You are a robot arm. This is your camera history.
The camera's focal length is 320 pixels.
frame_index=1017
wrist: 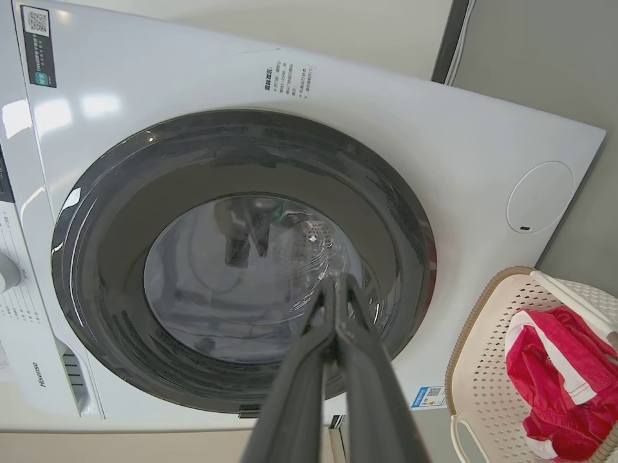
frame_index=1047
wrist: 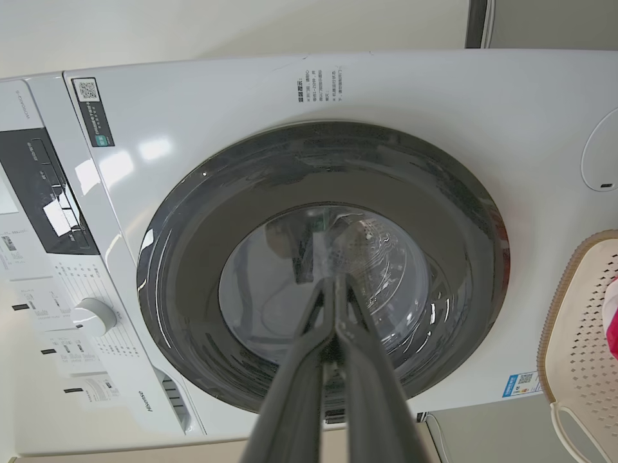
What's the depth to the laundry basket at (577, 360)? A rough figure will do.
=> Its depth is about 45 centimeters.
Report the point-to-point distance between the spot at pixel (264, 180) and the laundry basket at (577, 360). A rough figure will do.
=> 55 centimeters
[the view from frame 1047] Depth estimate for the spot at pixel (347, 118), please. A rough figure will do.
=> About 30 centimeters.
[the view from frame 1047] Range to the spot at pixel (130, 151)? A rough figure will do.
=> The camera is 32 centimeters from the spot at pixel (130, 151).
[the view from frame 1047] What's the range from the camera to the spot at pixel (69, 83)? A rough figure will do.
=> Roughly 29 centimeters.
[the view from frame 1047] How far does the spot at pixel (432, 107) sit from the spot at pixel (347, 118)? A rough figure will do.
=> About 9 centimeters, straight-line.
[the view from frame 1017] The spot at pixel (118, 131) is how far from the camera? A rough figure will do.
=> Roughly 31 centimeters.
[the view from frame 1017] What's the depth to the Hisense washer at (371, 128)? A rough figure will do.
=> 33 centimeters or so.
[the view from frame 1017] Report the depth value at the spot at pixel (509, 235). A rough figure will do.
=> I'd say 46 centimeters.
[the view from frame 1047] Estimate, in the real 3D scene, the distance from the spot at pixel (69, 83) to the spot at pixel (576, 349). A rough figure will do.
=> Roughly 72 centimeters.
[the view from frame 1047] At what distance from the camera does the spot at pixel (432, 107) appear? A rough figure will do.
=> Depth: 30 centimeters.
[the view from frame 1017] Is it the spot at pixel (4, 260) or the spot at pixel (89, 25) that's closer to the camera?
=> Going with the spot at pixel (89, 25).
